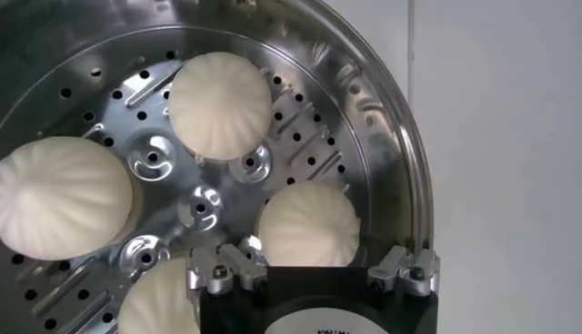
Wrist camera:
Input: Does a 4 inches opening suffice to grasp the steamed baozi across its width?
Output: Yes.
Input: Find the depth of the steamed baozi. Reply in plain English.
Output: The distance between the camera and the steamed baozi comes out to 8 inches.
